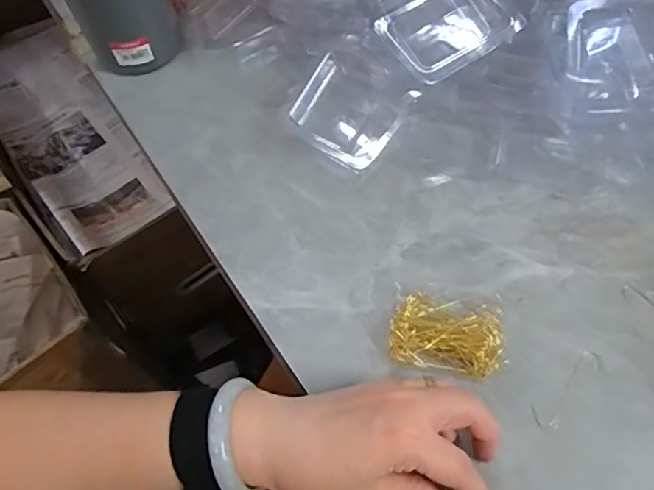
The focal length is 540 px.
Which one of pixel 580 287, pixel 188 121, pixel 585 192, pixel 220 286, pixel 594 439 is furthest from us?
pixel 220 286

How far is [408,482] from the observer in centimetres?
30.8

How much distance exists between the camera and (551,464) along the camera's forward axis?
33.0cm

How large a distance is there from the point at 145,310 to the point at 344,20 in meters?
0.719

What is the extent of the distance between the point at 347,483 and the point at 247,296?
0.155 m

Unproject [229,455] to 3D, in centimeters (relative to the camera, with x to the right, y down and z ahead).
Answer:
(-5.3, 11.4, 29.8)

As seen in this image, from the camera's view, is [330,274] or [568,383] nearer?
[568,383]

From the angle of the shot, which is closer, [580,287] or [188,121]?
[580,287]

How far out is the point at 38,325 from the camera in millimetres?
1076

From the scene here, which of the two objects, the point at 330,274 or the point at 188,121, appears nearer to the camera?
the point at 330,274

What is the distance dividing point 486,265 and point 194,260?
0.698 m

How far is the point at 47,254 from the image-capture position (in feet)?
2.880

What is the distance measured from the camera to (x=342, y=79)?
480 millimetres

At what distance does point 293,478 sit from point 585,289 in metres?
0.241

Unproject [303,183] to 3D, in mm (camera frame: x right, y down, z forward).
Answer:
(-20, -51, 446)

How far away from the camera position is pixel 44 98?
3.300 feet

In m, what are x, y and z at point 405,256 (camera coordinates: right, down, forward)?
(0.059, 0.008, 0.403)

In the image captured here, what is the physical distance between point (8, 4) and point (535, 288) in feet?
3.919

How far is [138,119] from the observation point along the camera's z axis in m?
0.499

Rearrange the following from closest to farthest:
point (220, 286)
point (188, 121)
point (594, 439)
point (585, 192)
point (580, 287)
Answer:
point (594, 439) → point (580, 287) → point (585, 192) → point (188, 121) → point (220, 286)

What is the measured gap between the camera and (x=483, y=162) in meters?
0.437

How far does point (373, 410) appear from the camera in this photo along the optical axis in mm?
296

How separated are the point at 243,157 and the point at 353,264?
0.141 meters
